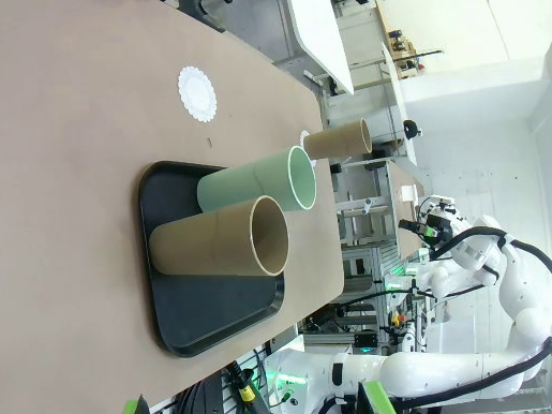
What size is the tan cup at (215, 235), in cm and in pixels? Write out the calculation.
Actual size: about 16.7 cm
Edges: (151, 235), (287, 235)
Apparent size = 287 - 151 = 136 px
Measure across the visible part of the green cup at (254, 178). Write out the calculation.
Actual size: about 16.6 cm
Edges: (200, 179), (314, 178)
Apparent size = sqrt((314 - 200)^2 + (179 - 178)^2) = 114 px
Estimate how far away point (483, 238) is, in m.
0.966
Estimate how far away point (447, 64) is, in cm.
412.2
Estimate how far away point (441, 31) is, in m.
4.077
